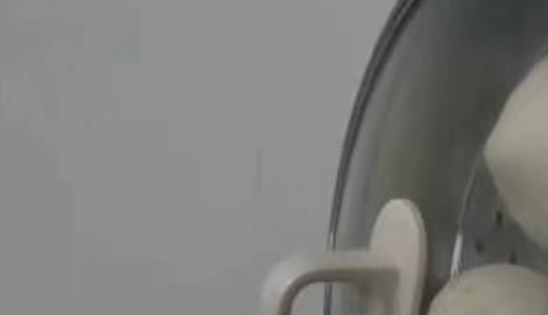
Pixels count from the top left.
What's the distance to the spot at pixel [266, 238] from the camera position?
~0.484 meters.
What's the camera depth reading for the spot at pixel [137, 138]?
~0.465 meters.
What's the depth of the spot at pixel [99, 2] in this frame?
~0.460 meters.
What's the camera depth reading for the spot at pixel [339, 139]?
~0.496 meters.
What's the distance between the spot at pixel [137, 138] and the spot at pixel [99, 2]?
~0.110 meters.
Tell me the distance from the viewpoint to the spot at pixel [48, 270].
~0.449 meters.
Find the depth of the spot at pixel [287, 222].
~0.487 meters.
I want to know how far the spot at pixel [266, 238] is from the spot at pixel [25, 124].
~0.217 meters.
